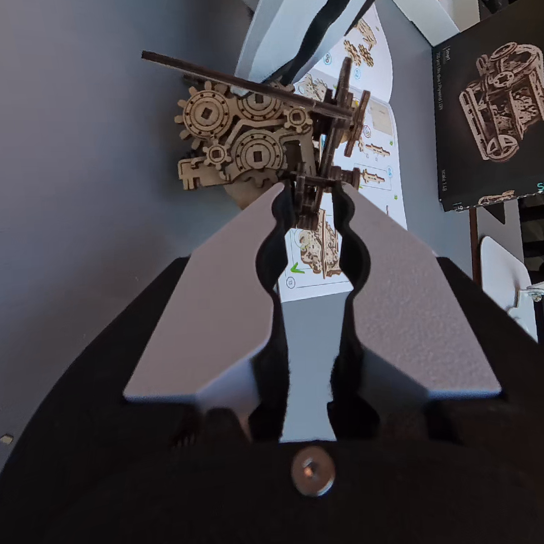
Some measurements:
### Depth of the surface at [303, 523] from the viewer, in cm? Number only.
5.1

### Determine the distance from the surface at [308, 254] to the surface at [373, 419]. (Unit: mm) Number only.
100

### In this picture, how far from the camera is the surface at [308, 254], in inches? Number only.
8.5

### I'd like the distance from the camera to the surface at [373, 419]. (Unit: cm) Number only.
21.6

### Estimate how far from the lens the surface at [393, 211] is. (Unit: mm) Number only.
276

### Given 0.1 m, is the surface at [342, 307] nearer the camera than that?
No.

